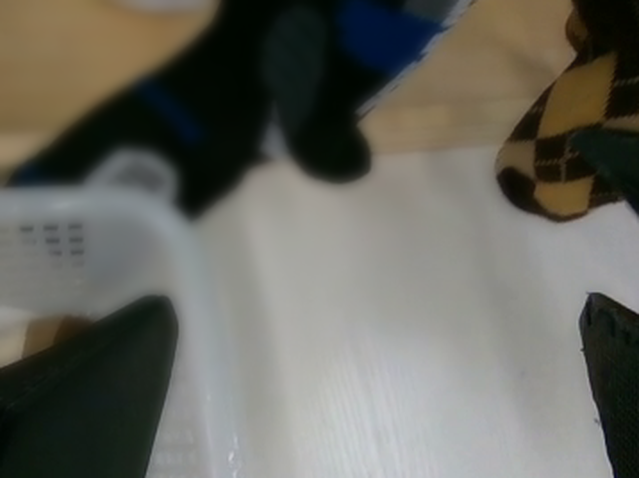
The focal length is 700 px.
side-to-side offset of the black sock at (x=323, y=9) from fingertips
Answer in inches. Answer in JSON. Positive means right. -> {"right_in": -0.6}
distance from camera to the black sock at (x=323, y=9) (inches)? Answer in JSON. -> {"value_in": 8.9}
